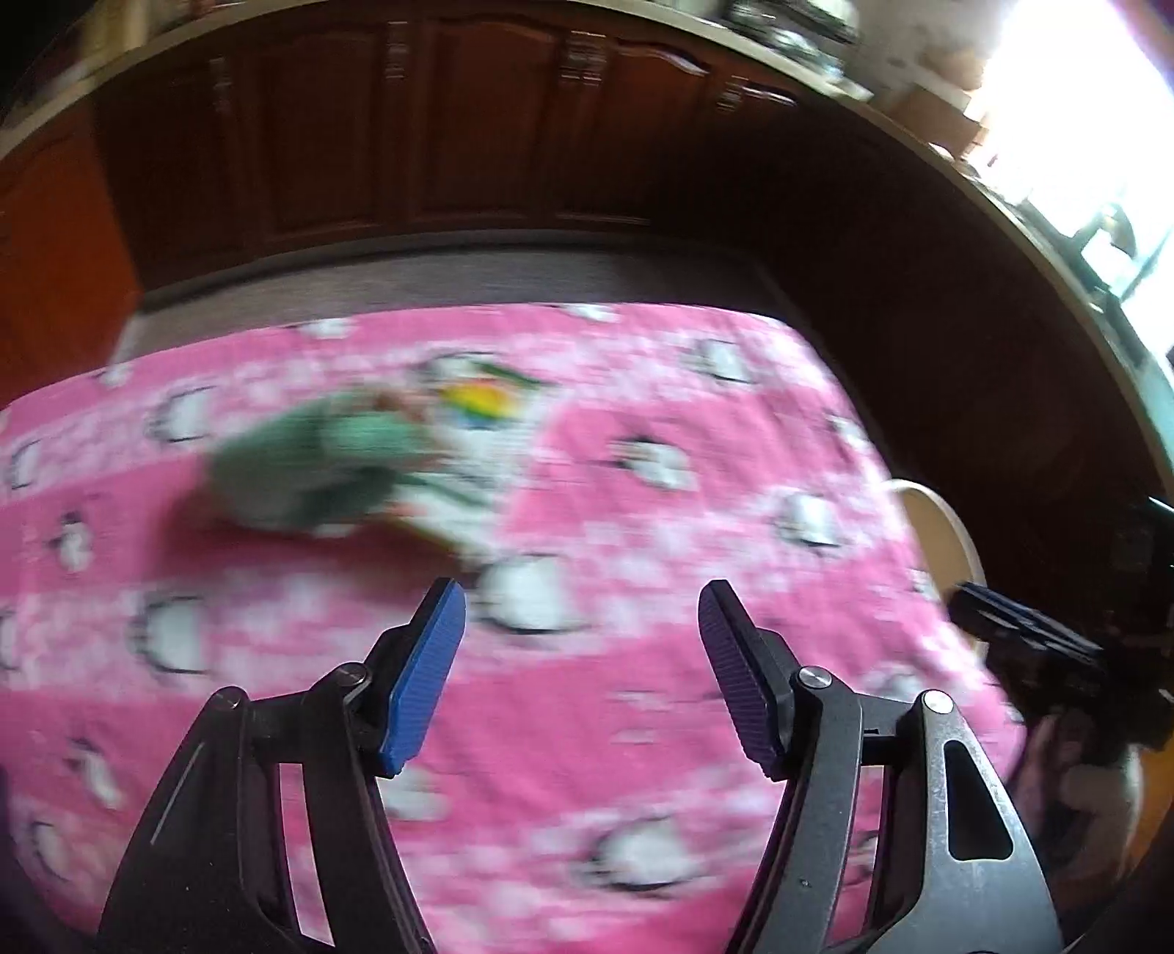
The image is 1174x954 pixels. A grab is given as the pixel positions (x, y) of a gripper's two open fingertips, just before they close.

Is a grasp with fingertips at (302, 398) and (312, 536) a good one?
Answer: Yes

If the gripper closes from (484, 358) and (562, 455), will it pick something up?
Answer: No

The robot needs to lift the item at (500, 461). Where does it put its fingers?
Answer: [[330, 391], [339, 536]]

